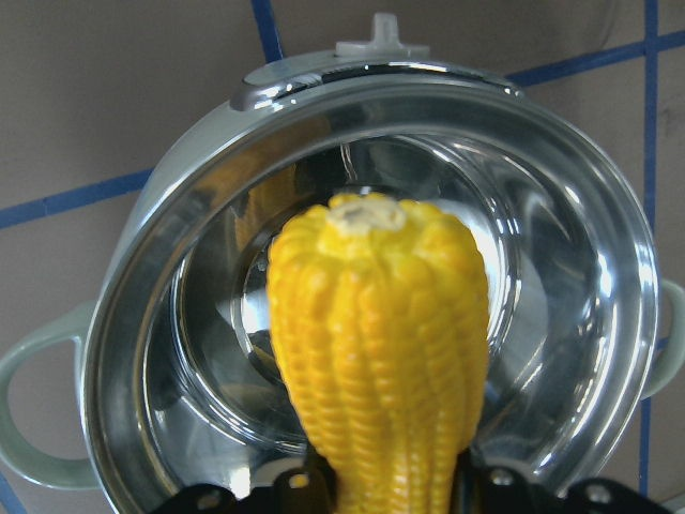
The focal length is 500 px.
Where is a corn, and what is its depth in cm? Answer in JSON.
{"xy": [377, 283], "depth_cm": 10.7}
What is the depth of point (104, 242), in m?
0.286
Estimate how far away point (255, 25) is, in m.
0.267
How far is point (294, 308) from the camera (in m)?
0.113
